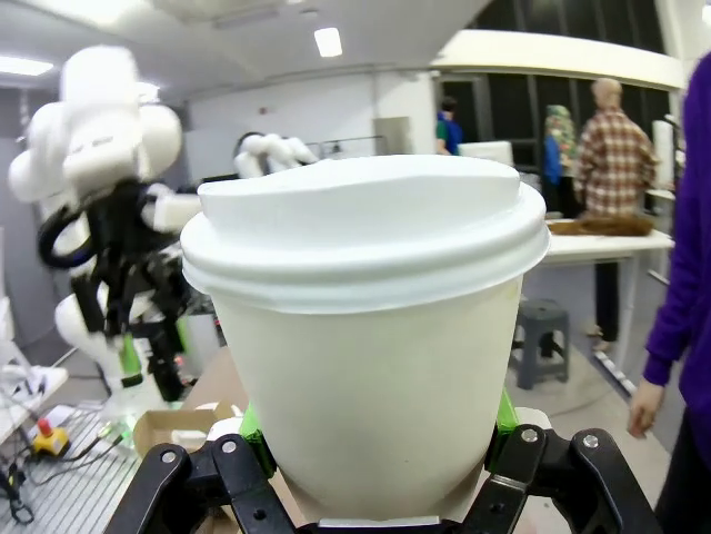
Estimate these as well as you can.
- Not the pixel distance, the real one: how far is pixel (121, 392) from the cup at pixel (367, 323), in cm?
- About 93.6 cm.
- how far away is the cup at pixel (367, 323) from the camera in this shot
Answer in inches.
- About 2.6 in.
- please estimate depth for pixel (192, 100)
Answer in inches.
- About 229.8 in.
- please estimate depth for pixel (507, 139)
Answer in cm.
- About 583.8 cm.
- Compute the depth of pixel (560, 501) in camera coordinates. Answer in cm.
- About 9.0 cm.
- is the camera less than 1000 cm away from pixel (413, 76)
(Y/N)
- Y.
